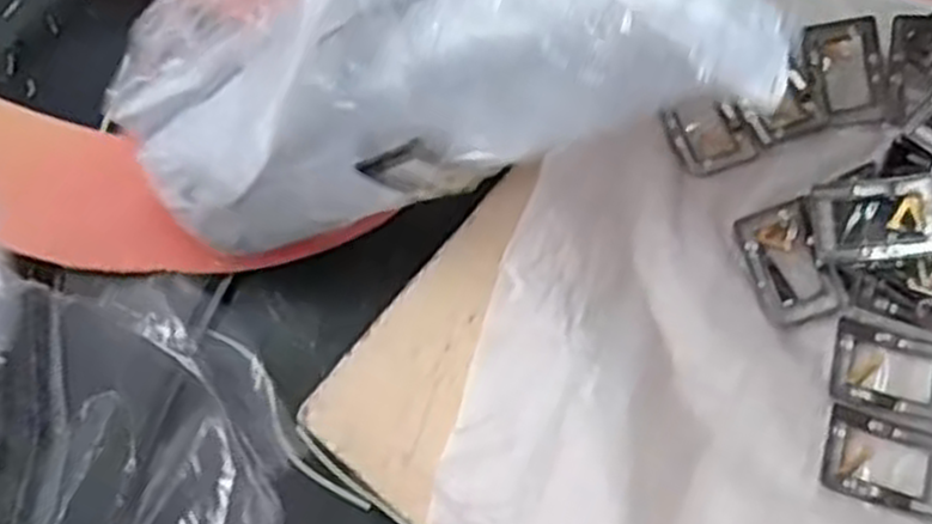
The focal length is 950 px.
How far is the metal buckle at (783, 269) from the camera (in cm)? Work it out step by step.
Endpoints: (767, 208), (813, 320)
Physical span ≈ 4.4 cm
Apparent span = √((813 - 767)² + (320 - 208)²) = 121 px
Distance from the camera = focal length × physical span / apparent span = 950 × 4.4 / 121 = 34.5 cm
